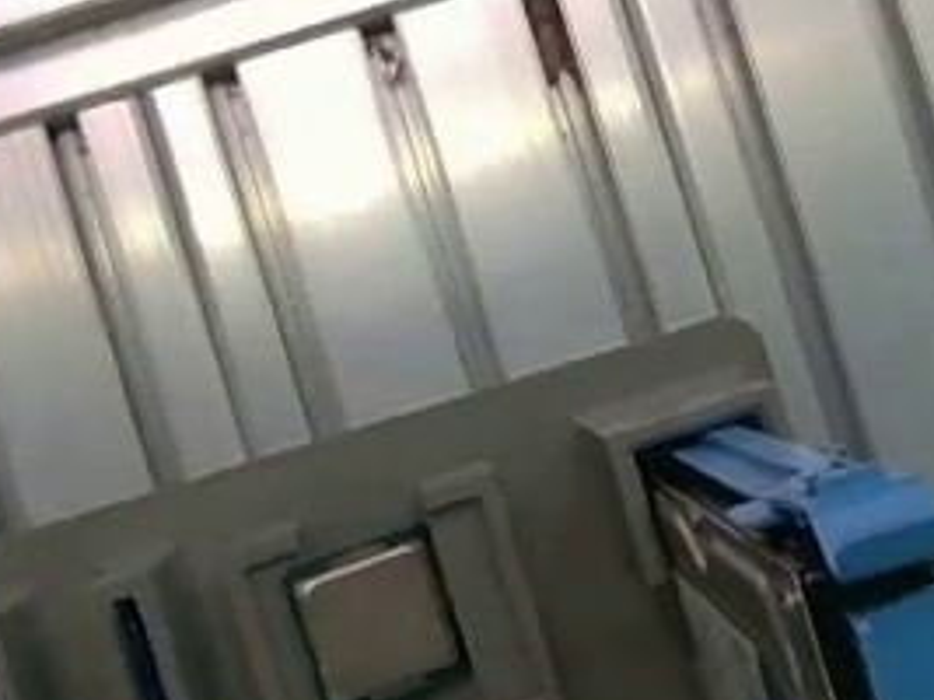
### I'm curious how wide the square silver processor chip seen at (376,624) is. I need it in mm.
31

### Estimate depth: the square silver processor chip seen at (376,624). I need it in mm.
317

